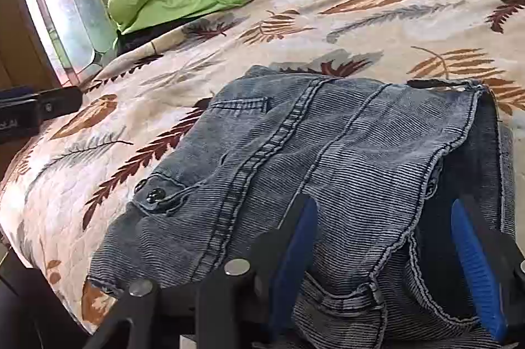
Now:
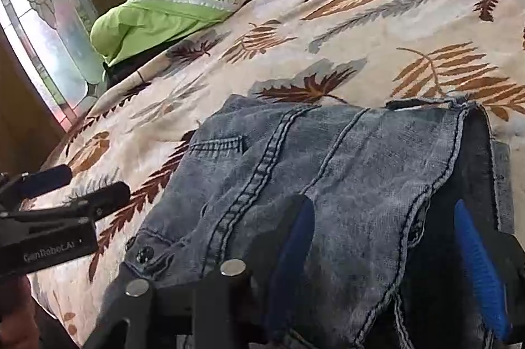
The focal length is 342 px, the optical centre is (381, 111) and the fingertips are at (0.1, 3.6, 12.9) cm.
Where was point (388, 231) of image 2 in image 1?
[409, 178]
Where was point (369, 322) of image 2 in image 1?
[383, 259]
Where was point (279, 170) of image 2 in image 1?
[304, 126]
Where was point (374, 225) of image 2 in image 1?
[398, 171]
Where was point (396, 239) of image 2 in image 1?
[416, 185]
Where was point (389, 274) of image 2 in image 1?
[405, 218]
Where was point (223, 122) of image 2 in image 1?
[248, 85]
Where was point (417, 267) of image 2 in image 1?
[430, 218]
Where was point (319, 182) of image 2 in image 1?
[343, 138]
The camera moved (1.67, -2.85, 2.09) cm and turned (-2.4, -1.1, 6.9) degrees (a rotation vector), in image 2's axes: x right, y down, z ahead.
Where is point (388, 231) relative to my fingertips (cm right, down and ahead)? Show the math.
Same point in image 1: (409, 178)
Lens distortion: small
Corrected for the turn = (409, 178) rotated by (2.4, 1.1, -6.9) degrees = (422, 159)
Parallax in y = 159 - 231 = -72 px
Pixels from centre = 159 - 111 = 48 px
Depth = (focal length * move down - pixels from centre * move ahead) / parallax = (342 * (-2.85) - 48 * 2.09) / (-72) = (-974.7 - 100.32) / (-72) = -1075.02 / (-72) = 14.9 cm
Right of the camera ≈ 0.3 cm
Down from the camera ≈ 5.5 cm
Offset = (right, down, depth) - fingertips = (0.3, 5.5, 14.9) - (0.1, 3.6, 12.9) = (0.2, 1.9, 2.0) cm
Between the fingers? no
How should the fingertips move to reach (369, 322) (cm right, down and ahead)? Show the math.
Same point in image 1: (383, 259)
Lens distortion: too large to triangulate
Depth ≈ 12.1 cm
Right of the camera ≈ -0.5 cm
Down from the camera ≈ 8.7 cm
Offset = (right, down, depth) - fingertips = (-0.5, 8.7, 12.1) - (0.1, 3.6, 12.9) = (-0.6, 5.1, -0.8) cm
Between the fingers? no
